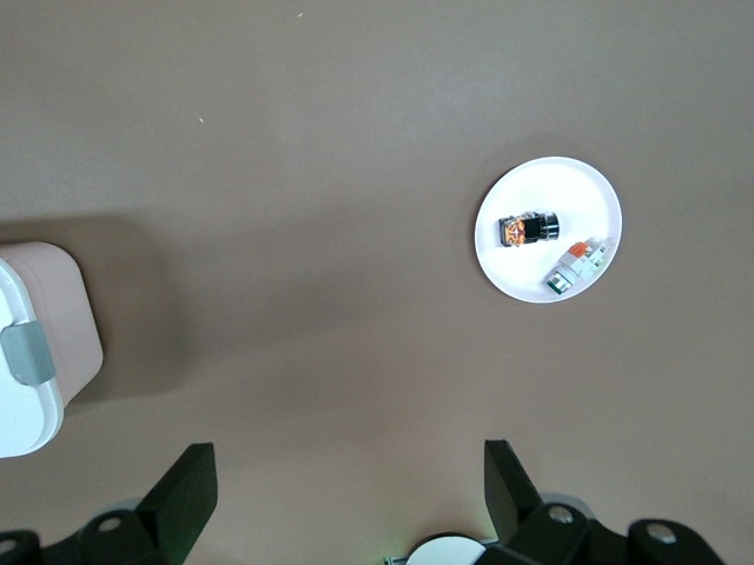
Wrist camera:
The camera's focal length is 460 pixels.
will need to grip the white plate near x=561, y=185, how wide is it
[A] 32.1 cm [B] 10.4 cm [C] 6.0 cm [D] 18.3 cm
D
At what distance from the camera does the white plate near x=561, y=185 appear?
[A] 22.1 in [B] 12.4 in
A
